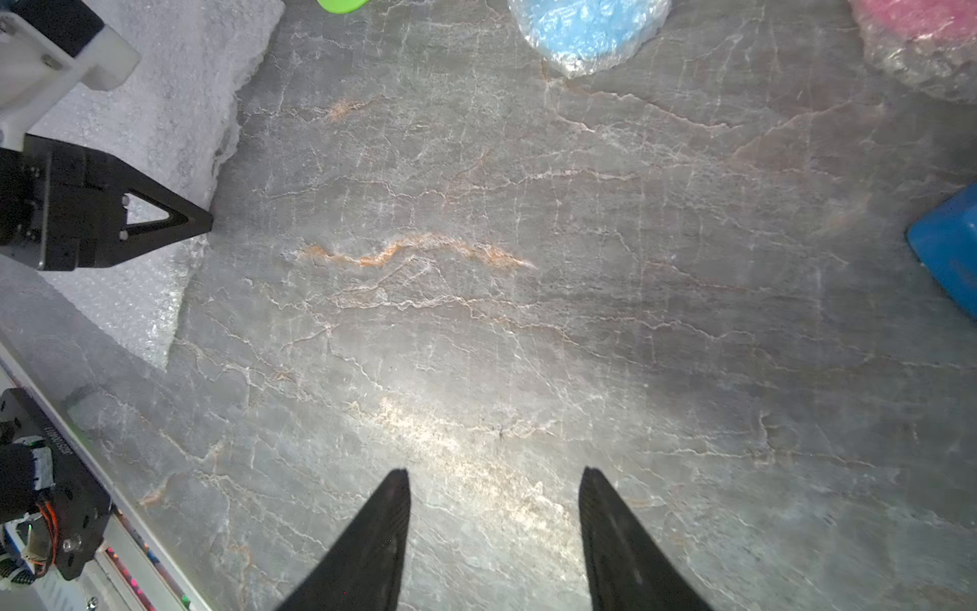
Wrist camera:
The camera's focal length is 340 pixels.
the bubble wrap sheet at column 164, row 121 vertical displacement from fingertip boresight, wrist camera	82 mm up.
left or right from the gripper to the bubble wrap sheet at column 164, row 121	Left.
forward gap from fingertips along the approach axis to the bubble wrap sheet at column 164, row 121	288 mm.
